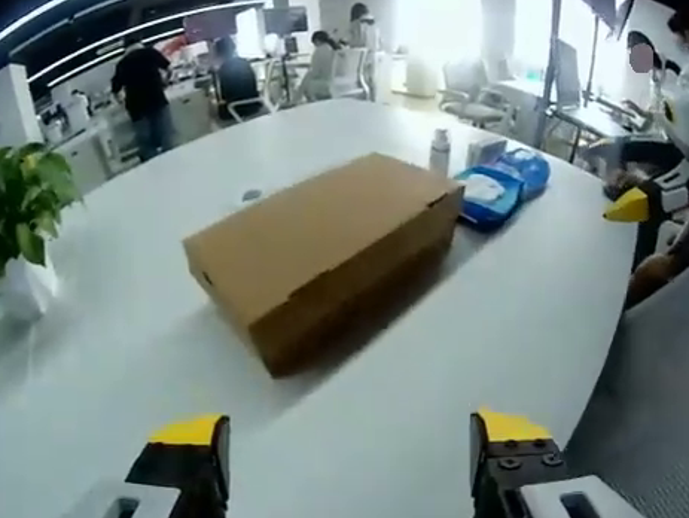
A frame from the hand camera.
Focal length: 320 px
Is the spot at x=276, y=66 nearer to the camera than the spot at x=494, y=497, or the other way round?
Pretty sure it's the spot at x=494, y=497.

How far away from the viewer does the spot at x=128, y=465 sit?
Close to 7.8 inches.

How far is the spot at x=500, y=429 from me, looking through this camera?
3.4 inches, roughly.

Distance of the spot at x=482, y=384 from the lens?
The spot at x=482, y=384 sits about 10.1 inches away.

Tell me whether the spot at x=146, y=277 is closer to the camera than the spot at x=432, y=228. (Y/N)
N

